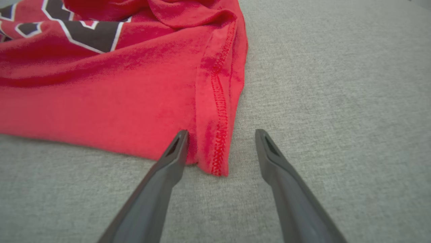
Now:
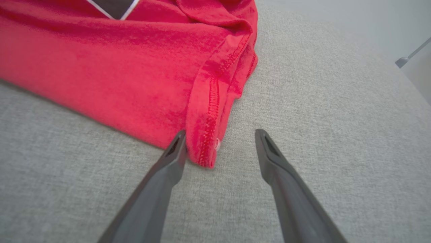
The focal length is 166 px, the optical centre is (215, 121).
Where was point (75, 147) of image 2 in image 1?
[79, 196]
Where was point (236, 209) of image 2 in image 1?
[253, 218]
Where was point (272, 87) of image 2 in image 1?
[262, 71]
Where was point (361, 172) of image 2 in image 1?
[395, 133]
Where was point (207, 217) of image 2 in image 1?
[222, 236]
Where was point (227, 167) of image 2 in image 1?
[232, 174]
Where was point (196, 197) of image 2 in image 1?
[205, 217]
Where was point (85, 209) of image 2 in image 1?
out of view
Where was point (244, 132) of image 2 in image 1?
[242, 130]
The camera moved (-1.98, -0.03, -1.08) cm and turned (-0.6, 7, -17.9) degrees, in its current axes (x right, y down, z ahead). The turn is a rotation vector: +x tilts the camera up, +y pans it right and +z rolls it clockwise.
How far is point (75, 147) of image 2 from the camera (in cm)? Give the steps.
In image 1: (79, 196)
Lens distortion: too large to triangulate
Depth ≈ 9.9 cm
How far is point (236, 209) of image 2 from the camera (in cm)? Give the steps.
In image 1: (253, 218)
Lens distortion: small
Without the rotation = (253, 218) rotated by (0.6, -7, 17.9) degrees = (202, 219)
Shift in x = 202 − 236 = -34 px
Pixels from centre = 202 − 215 = -13 px
Depth = (focal length × move right − pixels from centre × move ahead) ÷ shift = (166 × (-1.98) − (-13) × (-1.08)) ÷ (-34) = (-328.68 − 14.04) ÷ (-34) = -342.72 ÷ (-34) = 10.1 cm
